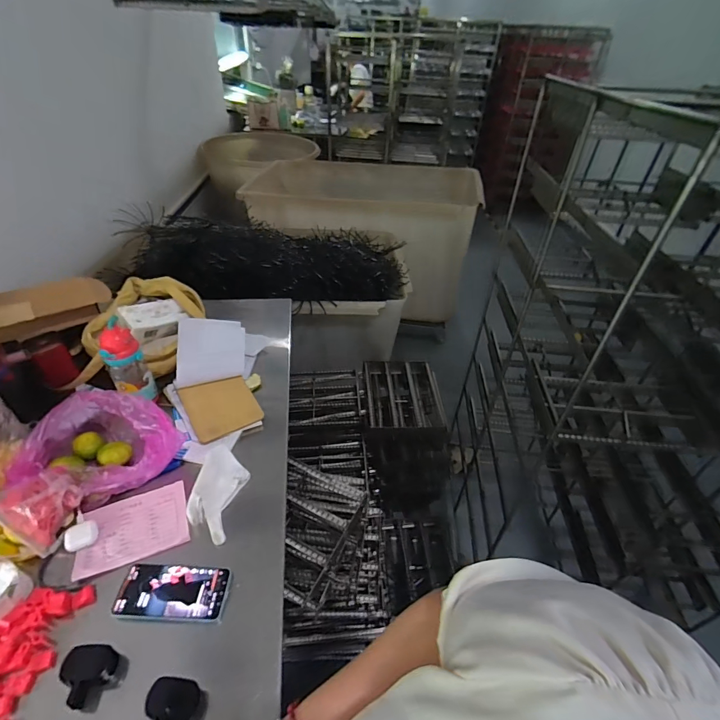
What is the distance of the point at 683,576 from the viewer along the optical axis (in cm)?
116.8

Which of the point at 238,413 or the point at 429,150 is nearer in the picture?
the point at 238,413

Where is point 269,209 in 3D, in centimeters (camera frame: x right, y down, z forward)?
(-46.6, -77.5, 199.1)

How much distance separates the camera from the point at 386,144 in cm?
234.7

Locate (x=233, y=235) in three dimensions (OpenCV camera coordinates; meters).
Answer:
(-0.433, -0.426, 1.325)

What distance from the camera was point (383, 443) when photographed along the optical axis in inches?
52.17

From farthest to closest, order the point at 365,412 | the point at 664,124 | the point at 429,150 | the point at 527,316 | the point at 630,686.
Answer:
the point at 429,150, the point at 365,412, the point at 527,316, the point at 664,124, the point at 630,686

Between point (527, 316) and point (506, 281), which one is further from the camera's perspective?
point (506, 281)

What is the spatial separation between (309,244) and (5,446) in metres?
1.181

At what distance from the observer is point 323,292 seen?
143.8cm

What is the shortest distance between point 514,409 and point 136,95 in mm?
2166

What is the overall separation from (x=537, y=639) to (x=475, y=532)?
1124mm

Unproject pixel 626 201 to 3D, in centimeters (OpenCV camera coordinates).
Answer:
(56.9, -33.9, 82.7)

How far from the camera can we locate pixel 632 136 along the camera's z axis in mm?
768

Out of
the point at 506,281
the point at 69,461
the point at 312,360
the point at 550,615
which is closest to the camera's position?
the point at 550,615

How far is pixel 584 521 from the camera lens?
1.330 metres

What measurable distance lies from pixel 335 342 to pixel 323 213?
0.911m

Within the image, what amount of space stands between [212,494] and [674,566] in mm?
1376

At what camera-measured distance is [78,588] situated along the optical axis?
24.06 inches

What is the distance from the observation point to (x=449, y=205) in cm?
191.9

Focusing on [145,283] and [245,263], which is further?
[245,263]

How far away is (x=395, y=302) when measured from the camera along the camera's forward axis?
143.1 centimetres

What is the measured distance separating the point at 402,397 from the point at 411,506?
44.4cm
